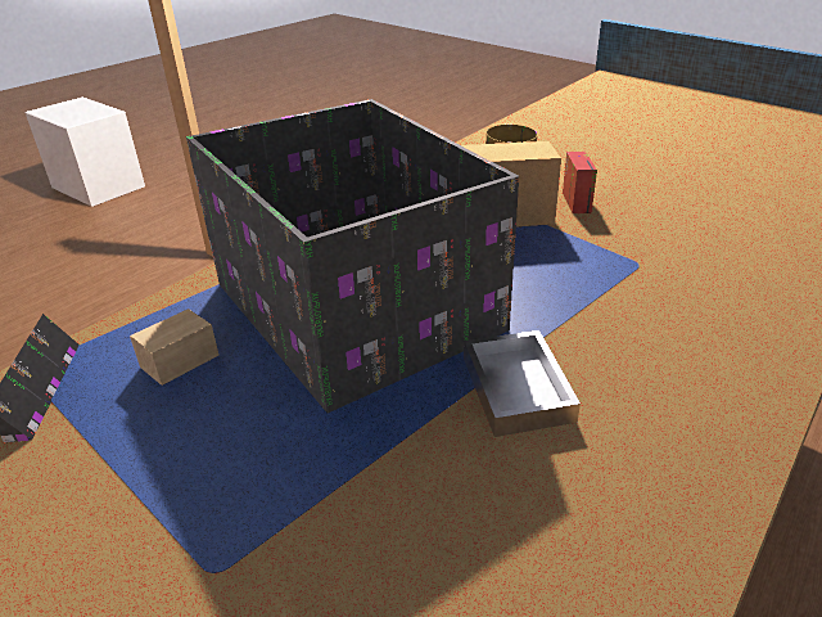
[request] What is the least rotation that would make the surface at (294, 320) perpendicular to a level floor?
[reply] 0 deg
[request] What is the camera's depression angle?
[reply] 35 deg
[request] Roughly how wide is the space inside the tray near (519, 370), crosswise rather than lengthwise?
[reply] 8 centimetres
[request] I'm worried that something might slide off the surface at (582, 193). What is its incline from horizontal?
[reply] 90 deg
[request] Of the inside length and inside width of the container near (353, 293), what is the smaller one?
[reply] 24 centimetres
